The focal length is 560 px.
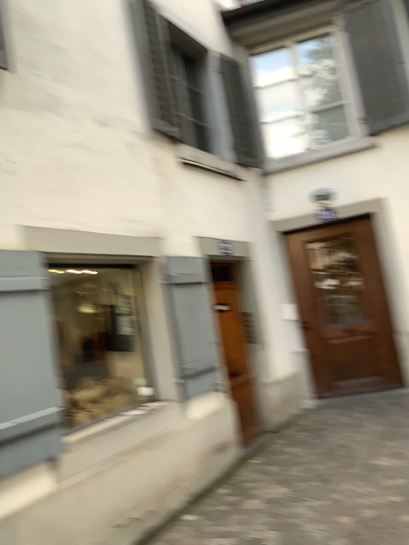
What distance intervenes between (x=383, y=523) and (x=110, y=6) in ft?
14.6

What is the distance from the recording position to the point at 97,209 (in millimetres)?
4112

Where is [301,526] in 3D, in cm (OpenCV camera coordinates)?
(62, 162, 362)

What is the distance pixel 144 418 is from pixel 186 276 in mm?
1303

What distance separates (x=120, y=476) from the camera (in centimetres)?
379

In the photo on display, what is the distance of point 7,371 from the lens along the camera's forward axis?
3.10 metres

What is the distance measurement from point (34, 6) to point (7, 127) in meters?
1.03

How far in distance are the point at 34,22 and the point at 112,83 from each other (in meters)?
0.86

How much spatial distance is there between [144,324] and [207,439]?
44.1 inches

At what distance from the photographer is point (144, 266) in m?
4.74

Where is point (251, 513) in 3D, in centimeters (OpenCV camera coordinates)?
(34, 170, 401)

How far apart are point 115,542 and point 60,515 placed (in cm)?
54

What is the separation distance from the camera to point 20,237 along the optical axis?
3411 mm

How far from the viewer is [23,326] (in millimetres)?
3226

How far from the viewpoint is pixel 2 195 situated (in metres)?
3.35

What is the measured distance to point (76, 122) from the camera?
4096mm

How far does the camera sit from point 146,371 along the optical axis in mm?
4823

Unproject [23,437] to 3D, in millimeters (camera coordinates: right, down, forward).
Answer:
(-980, 892, 3109)
